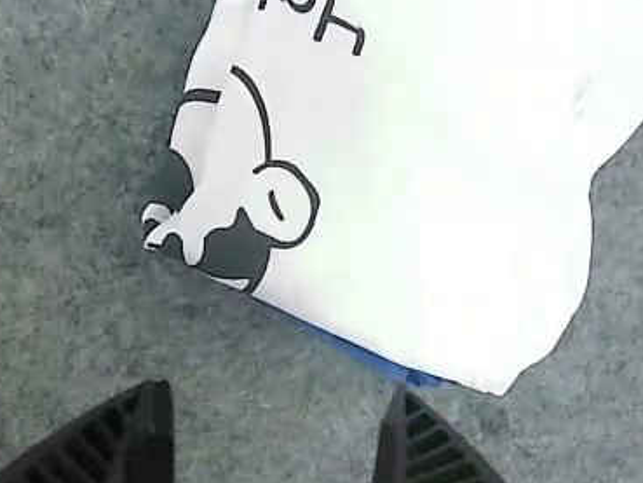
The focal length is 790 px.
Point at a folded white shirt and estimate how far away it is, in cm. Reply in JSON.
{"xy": [438, 157], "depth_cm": 25.7}
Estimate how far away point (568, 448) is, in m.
0.32
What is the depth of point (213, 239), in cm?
23.7
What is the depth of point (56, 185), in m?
0.28
